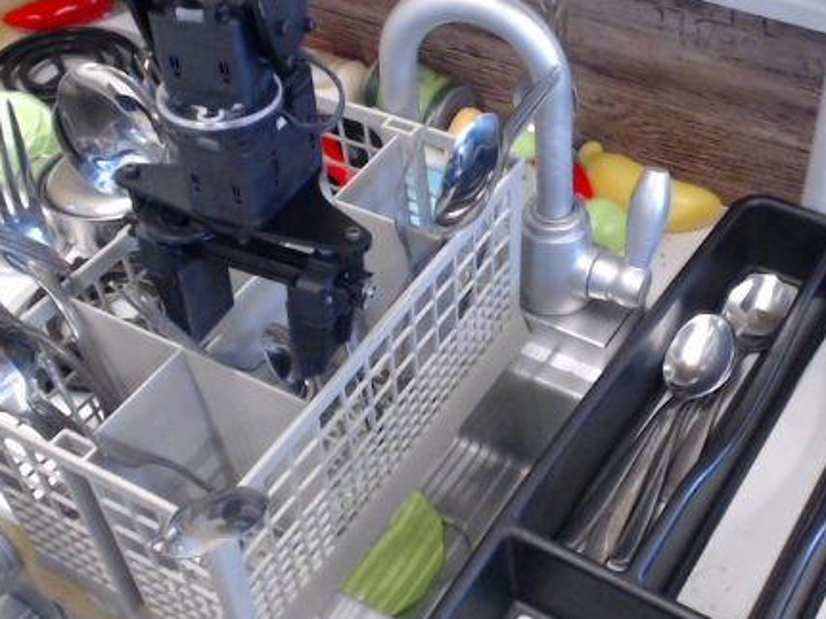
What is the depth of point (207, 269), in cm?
45.5
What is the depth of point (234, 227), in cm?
40.5
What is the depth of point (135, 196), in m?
0.429
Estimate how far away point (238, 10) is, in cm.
35.6
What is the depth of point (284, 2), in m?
0.366
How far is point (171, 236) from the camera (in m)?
0.427
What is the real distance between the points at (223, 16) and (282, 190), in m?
0.074
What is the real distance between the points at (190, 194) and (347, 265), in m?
0.059
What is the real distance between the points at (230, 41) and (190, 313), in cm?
13.4
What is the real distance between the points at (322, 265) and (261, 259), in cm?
2.7
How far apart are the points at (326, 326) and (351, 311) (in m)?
0.025
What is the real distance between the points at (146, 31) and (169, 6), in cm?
1.5
